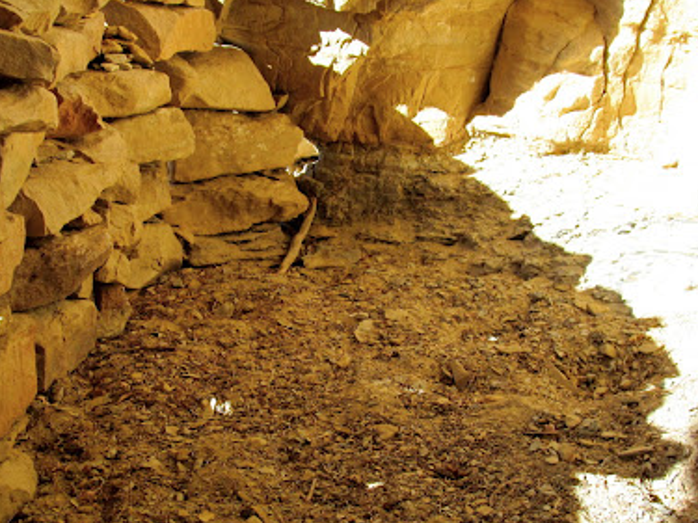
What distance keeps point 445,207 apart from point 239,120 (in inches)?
49.7

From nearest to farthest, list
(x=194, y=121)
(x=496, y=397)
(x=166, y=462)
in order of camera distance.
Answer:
(x=166, y=462) < (x=496, y=397) < (x=194, y=121)

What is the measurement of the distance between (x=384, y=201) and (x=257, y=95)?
0.94 metres

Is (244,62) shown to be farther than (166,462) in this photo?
Yes

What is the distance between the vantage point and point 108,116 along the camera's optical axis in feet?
12.1

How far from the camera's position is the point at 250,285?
13.9 ft

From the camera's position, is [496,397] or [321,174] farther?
[321,174]

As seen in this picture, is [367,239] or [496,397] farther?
[367,239]

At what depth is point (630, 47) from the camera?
4670 millimetres

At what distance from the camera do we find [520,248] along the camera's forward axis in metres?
4.56

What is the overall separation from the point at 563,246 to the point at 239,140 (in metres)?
1.83

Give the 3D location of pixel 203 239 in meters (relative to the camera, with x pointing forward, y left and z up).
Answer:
(4.49, 0.79, 0.12)

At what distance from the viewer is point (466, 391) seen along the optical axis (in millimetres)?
3378

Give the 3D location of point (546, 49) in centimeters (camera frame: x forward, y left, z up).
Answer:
(478, -111, 119)

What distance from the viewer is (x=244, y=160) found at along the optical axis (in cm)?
457

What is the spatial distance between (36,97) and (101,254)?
2.72 feet

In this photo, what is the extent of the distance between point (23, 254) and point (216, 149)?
1789 millimetres

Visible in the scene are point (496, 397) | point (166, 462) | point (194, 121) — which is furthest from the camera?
point (194, 121)

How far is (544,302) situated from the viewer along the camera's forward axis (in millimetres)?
4067

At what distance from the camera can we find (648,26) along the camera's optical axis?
182 inches

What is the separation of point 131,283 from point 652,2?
3127mm

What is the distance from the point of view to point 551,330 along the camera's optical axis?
12.6 ft

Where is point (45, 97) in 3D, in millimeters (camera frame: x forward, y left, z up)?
(2666, 972, 523)
